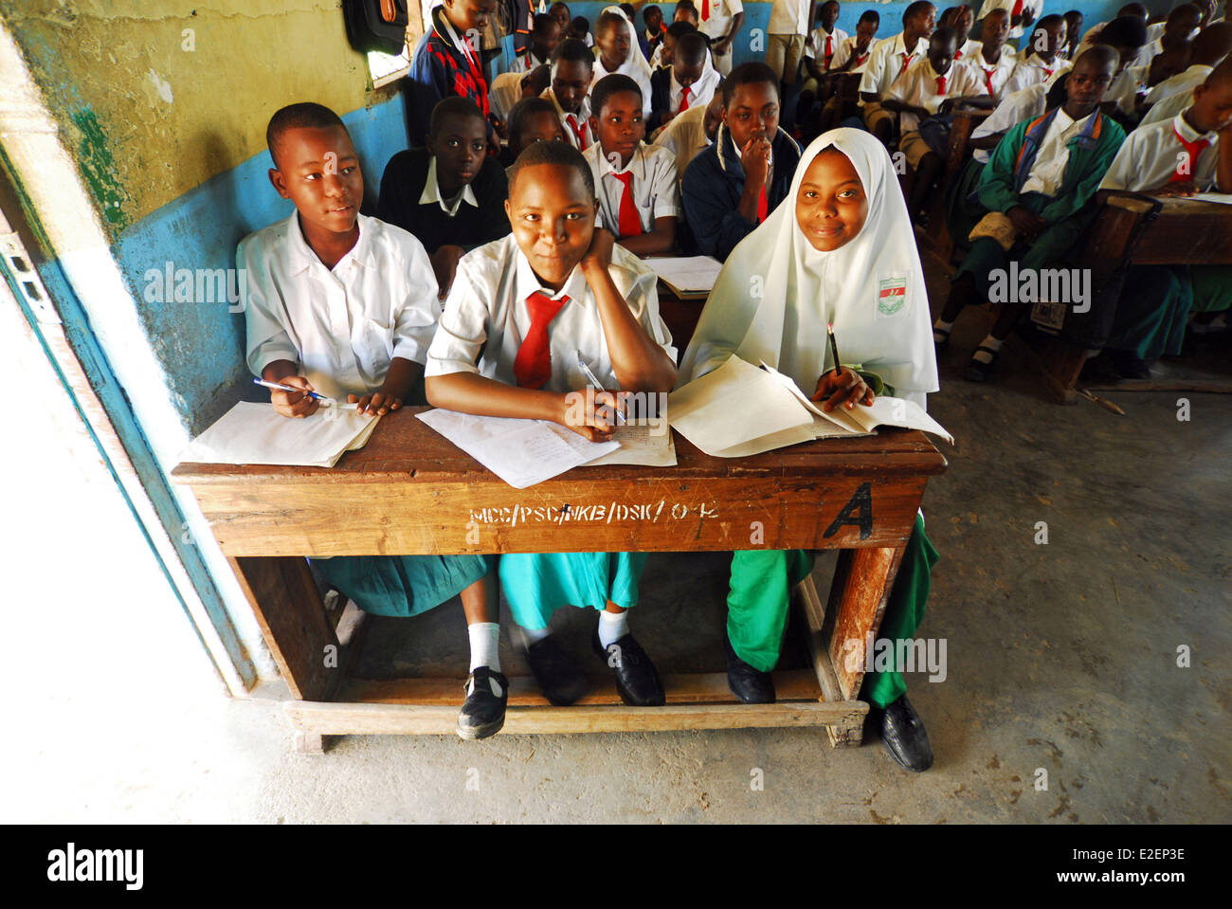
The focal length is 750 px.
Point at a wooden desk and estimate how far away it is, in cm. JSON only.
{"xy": [567, 518], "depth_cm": 110.3}
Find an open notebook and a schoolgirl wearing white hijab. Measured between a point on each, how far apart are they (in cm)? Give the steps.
Open notebook: pixel (774, 412), depth: about 114.1 cm
Schoolgirl wearing white hijab: pixel (788, 332), depth: about 142.1 cm
Gap across the image: about 18.8 cm
Depth gap = 142.1 - 114.1 = 28.0 cm
Straight-line distance = sqrt(gap across the image^2 + depth gap^2) = sqrt(18.8^2 + 28.0^2) = 33.7 cm
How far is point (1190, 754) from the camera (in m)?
1.382
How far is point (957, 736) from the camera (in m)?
1.417
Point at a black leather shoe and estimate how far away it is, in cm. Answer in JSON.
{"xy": [632, 671], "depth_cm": 141.5}
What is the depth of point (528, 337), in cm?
128.5
